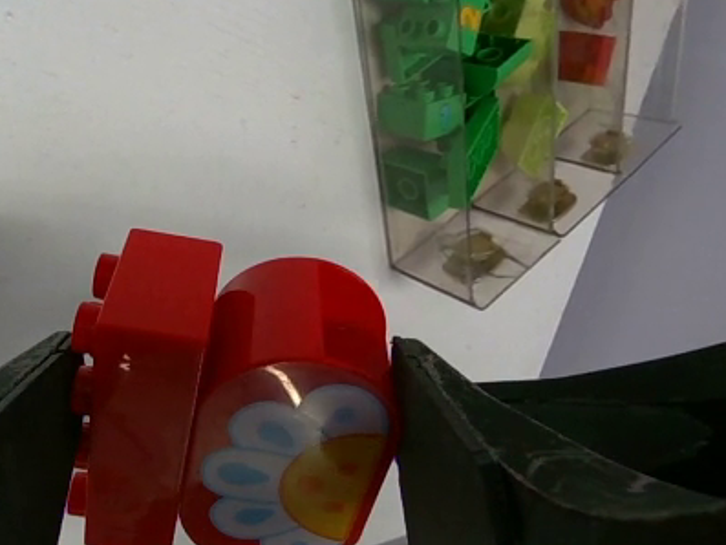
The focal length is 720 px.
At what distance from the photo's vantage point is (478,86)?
0.384 metres

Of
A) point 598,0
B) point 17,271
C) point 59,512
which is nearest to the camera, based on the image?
point 59,512

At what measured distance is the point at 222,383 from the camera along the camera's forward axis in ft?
0.408

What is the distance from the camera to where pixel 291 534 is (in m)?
0.148

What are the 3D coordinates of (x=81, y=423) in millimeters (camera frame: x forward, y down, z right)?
(135, 30, -55)

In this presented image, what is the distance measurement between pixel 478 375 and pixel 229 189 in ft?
1.058

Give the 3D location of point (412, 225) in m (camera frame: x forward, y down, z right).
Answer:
(0.411, -0.026, 0.027)

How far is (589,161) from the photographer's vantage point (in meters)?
0.512

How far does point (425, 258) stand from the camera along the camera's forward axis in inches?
16.49

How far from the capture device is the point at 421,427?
0.119 metres

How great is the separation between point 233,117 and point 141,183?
0.174 feet

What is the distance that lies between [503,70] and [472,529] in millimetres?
320

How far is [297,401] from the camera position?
12.8 centimetres

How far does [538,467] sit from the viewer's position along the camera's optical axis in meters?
0.084

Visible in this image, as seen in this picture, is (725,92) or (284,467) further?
(725,92)

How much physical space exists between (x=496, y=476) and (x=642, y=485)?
0.015 meters

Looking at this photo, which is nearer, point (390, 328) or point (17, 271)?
point (17, 271)

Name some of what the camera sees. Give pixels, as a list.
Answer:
- clear tray (469,275)
